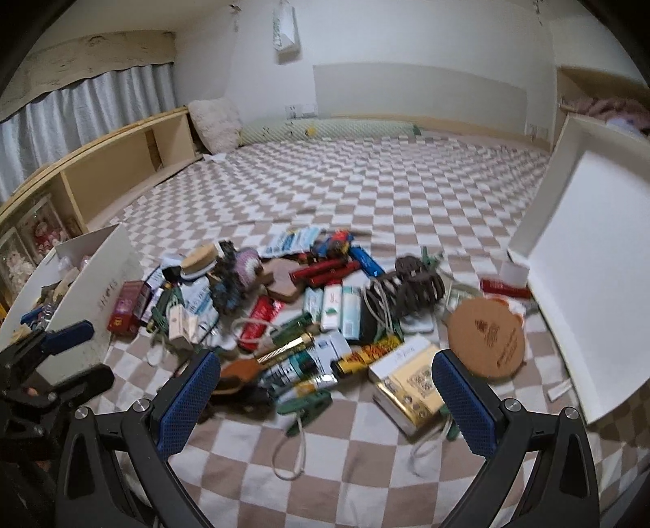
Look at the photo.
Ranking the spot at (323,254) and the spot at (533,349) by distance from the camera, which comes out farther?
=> the spot at (323,254)
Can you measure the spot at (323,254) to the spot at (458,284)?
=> 7.5 inches
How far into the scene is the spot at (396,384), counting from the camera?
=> 7.5 inches
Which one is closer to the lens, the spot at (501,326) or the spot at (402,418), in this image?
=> the spot at (402,418)
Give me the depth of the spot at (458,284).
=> 11.0 inches
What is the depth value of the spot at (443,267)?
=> 13.3 inches
